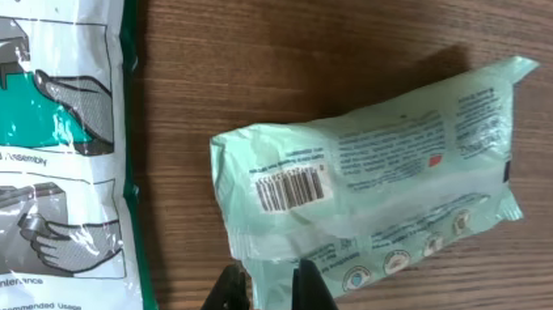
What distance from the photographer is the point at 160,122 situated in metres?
0.149

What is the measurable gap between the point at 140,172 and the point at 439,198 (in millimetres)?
115

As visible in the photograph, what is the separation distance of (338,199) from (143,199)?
0.072m

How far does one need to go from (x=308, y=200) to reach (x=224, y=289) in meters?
0.072

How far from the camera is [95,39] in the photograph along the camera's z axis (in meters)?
0.118

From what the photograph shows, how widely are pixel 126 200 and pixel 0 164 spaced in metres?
0.039

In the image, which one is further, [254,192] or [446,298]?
[446,298]

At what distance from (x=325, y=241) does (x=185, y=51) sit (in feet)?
0.277

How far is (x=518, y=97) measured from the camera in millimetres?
194

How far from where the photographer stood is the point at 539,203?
0.738 ft

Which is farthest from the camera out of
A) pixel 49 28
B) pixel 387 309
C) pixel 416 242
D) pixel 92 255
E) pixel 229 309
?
pixel 387 309

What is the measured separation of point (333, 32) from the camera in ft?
0.511

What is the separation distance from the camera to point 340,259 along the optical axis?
164 mm

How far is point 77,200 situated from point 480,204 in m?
0.157

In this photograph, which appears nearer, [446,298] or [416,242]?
[416,242]

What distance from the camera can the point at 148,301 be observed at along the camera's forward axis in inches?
6.31

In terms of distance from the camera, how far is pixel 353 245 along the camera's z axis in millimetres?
164

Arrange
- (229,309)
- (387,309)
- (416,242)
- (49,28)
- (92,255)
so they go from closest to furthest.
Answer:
1. (229,309)
2. (49,28)
3. (92,255)
4. (416,242)
5. (387,309)

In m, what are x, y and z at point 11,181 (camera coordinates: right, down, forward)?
(-0.082, 0.008, 0.129)

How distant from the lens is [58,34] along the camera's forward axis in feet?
0.376

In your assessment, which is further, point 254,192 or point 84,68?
point 254,192

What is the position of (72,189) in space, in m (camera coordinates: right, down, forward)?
(-0.064, 0.011, 0.133)

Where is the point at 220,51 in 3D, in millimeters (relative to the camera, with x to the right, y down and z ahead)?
(-19, -36, 146)
